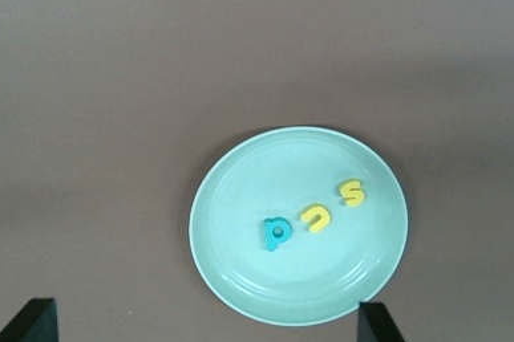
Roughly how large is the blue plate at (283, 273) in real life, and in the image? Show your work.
Real size ≈ 19.7 cm
Edges: (190, 226), (407, 226)
Size in pixels = 407 − 190 = 217 px
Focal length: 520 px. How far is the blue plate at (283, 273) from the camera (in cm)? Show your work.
Depth = focal length × real size ÷ size in pixels = 520 × 19.7 ÷ 217 = 47.2 cm
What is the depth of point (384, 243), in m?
0.479
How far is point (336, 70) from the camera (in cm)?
45.2
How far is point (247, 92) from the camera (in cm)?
45.5
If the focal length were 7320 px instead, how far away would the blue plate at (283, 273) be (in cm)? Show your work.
Depth = focal length × real size ÷ size in pixels = 7320 × 19.7 ÷ 217 = 664.5 cm
